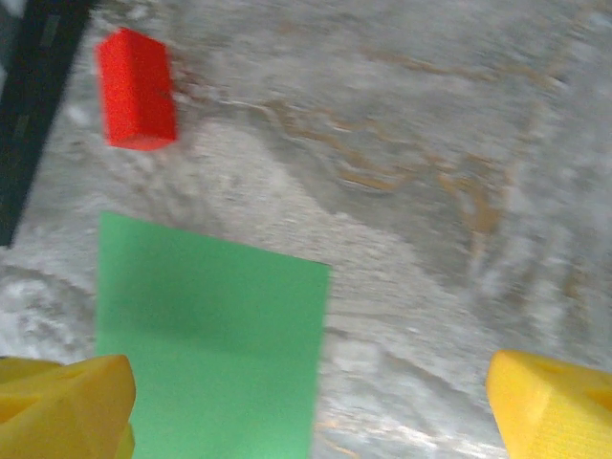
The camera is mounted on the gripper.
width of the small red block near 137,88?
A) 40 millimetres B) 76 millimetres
A) 40 millimetres
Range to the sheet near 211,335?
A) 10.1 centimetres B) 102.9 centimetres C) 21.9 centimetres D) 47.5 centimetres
C) 21.9 centimetres
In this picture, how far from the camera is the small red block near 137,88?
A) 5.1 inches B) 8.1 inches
B) 8.1 inches
